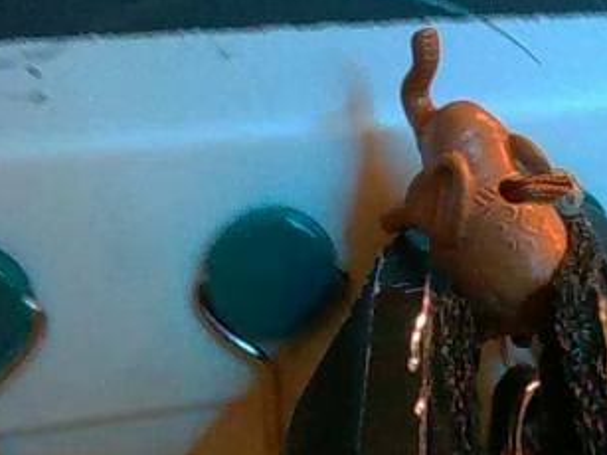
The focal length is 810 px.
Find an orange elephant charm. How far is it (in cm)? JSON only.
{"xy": [487, 196], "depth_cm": 9.1}
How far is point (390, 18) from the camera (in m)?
0.127
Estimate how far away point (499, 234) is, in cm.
8.9
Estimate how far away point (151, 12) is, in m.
0.120
